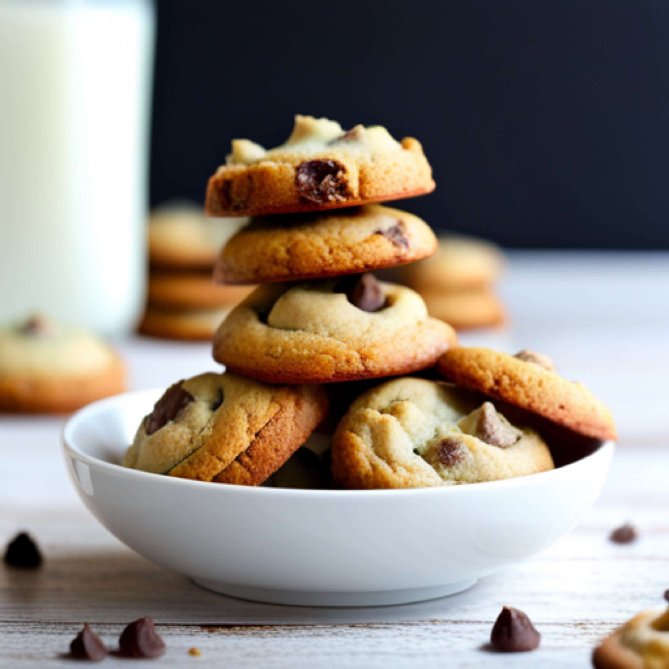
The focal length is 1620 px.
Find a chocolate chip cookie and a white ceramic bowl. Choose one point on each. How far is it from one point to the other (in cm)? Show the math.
Chocolate chip cookie: pixel (330, 332), depth ≈ 38.7 cm
White ceramic bowl: pixel (319, 522), depth ≈ 36.0 cm
Gap in the image plane ≈ 4.2 cm
Depth gap = 38.7 − 36.0 = 2.7 cm
Distance = √(gap in the image plane² + depth gap²) = √(4.2² + 2.7²) = 5.0 cm
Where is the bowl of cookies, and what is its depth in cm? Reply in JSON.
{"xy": [340, 405], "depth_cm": 40.8}
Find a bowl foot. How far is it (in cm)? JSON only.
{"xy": [335, 596], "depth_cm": 38.1}
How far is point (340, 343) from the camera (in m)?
0.382
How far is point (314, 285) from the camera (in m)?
0.406
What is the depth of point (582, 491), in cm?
38.1
